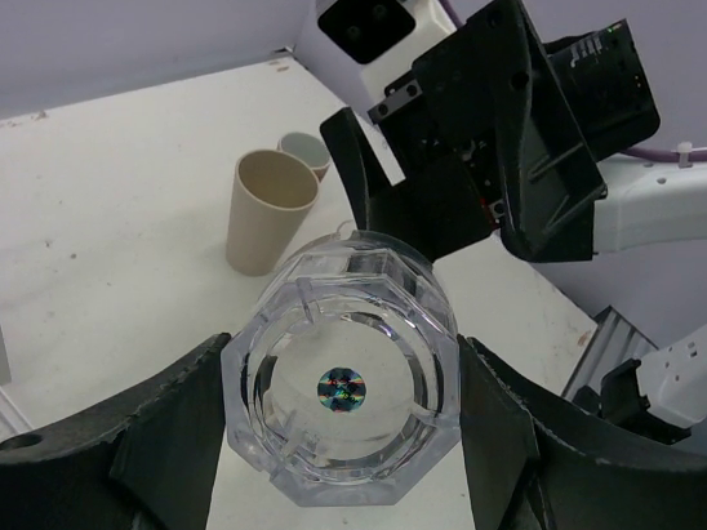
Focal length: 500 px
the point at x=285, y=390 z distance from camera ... 14 centimetres
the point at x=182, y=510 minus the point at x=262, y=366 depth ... -3 centimetres
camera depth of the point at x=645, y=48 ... 64 centimetres
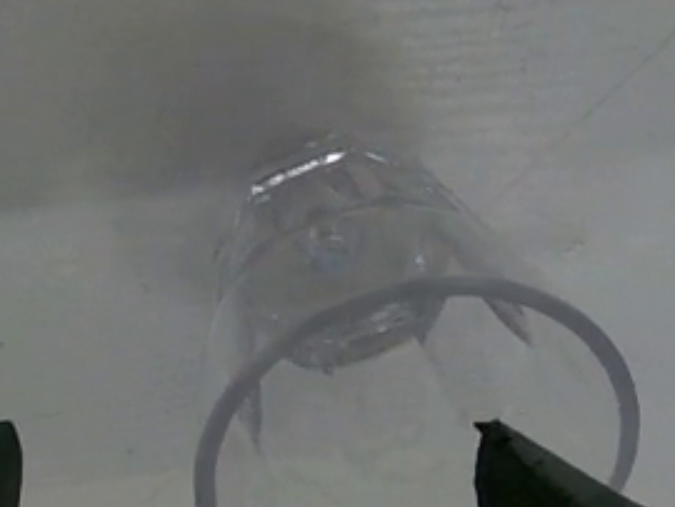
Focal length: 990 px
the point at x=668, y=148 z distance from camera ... 20 centimetres
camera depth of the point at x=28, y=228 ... 18 centimetres
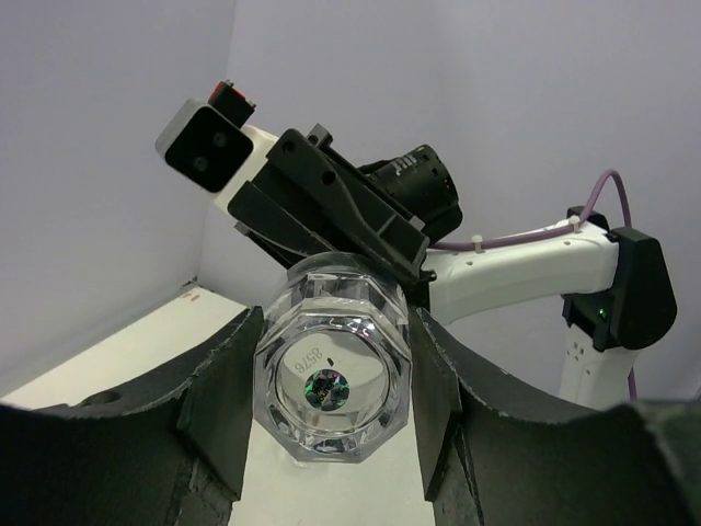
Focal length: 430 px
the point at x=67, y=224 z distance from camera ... 61 centimetres
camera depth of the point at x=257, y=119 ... 85 centimetres
